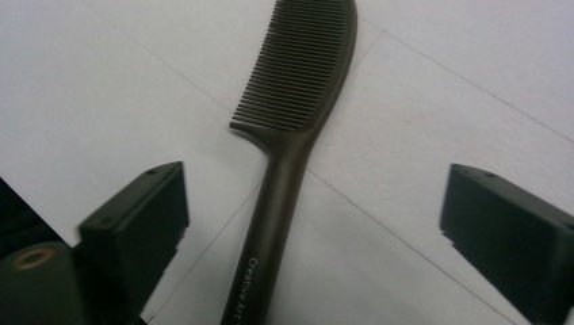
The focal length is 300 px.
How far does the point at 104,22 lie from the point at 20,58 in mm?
57

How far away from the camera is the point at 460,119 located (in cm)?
15.6

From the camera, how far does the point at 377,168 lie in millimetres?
154

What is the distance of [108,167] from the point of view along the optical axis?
0.539 feet

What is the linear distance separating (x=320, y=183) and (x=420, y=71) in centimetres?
8.5

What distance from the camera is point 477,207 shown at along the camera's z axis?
0.08 m

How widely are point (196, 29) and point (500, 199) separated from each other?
0.18 metres

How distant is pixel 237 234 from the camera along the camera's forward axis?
151 mm

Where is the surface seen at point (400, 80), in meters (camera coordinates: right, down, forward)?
(0.063, -0.046, 0.164)

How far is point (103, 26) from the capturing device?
0.19 meters

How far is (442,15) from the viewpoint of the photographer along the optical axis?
171 mm

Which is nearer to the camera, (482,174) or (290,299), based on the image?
(482,174)

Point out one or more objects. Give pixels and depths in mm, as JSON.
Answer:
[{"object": "comb", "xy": [298, 81], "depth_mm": 161}]

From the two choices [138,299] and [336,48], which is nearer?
[138,299]

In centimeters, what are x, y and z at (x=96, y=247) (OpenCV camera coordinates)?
(-3.8, 1.7, 5.9)

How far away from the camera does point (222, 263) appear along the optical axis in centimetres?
14.9

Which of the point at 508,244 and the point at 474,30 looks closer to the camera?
the point at 508,244

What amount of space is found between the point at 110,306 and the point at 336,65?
0.14 m
